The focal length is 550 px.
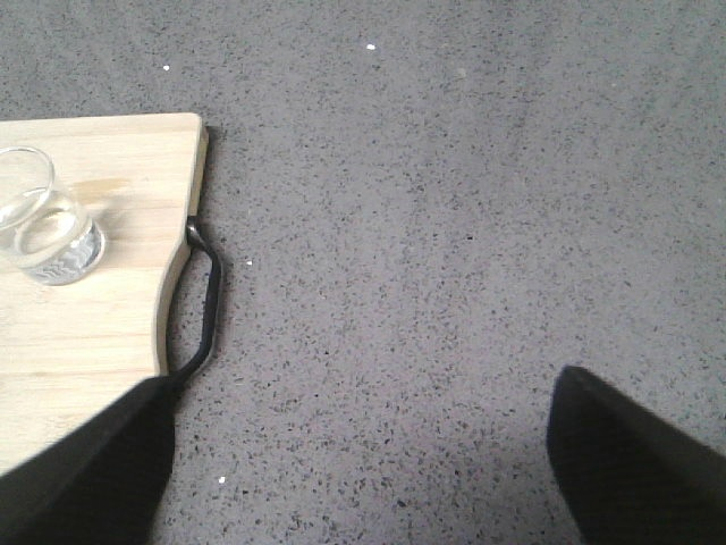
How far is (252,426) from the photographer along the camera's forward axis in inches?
10.87

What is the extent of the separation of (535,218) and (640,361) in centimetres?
9.9

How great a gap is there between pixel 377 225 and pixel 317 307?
64 millimetres

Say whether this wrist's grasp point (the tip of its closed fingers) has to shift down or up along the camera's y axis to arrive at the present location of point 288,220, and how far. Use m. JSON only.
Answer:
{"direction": "up", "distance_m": 0.056}

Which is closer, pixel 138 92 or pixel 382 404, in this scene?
pixel 382 404

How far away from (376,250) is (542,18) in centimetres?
24.5

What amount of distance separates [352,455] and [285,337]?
0.236 ft

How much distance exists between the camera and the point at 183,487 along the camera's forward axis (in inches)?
10.30

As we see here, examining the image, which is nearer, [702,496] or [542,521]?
[702,496]

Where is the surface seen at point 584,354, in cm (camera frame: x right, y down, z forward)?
(11.3, 4.9, 29.0)

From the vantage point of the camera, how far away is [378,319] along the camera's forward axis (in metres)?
0.304

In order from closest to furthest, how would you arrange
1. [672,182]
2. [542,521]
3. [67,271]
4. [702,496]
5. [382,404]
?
[702,496] < [542,521] < [382,404] < [67,271] < [672,182]

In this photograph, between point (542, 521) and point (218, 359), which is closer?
point (542, 521)

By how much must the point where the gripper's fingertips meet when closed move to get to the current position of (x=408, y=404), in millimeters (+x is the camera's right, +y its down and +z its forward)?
(20, 40, 162)

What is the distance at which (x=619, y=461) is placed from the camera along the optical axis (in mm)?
90

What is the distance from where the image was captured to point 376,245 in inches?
12.95

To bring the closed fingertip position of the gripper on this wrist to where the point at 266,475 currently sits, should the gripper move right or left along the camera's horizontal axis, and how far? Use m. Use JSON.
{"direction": "left", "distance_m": 0.049}

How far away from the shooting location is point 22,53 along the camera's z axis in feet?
1.420

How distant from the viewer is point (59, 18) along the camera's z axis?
453 mm

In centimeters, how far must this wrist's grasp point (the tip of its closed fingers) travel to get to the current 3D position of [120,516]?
4.9

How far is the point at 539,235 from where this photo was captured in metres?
0.329

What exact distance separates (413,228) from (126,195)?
0.172 meters

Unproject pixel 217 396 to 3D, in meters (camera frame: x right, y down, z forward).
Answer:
(-0.077, 0.069, 0.284)

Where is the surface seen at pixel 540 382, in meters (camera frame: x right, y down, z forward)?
(0.088, 0.061, 0.283)

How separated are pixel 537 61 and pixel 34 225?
34.1 cm

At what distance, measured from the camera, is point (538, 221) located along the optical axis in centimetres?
33.3

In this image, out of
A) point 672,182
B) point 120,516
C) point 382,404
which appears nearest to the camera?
point 120,516
